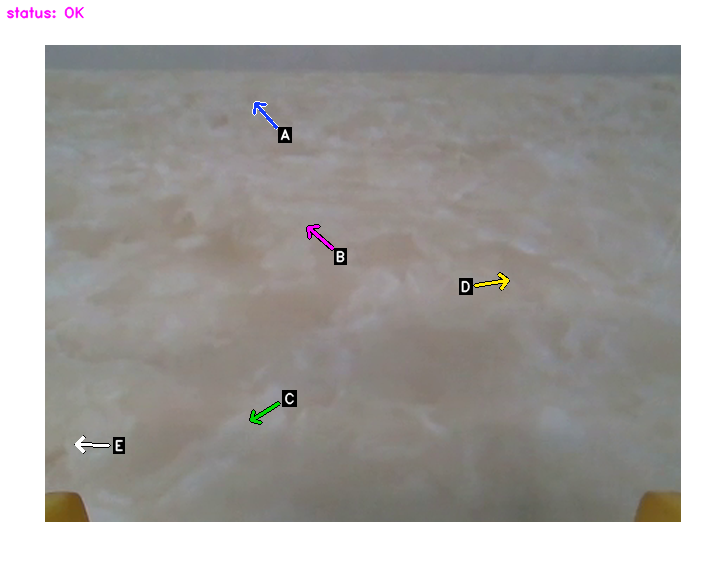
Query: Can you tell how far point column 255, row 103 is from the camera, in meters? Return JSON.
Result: {"estimate_m": 0.410}
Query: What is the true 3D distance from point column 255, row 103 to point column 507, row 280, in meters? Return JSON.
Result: {"estimate_m": 0.240}
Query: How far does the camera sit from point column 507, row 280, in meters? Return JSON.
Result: {"estimate_m": 0.275}
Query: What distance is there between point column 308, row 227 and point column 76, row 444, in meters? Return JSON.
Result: {"estimate_m": 0.156}
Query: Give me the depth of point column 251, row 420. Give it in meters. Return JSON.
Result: {"estimate_m": 0.216}
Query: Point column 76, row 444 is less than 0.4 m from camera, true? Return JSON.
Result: {"estimate": true}
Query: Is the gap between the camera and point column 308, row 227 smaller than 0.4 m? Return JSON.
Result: {"estimate": true}
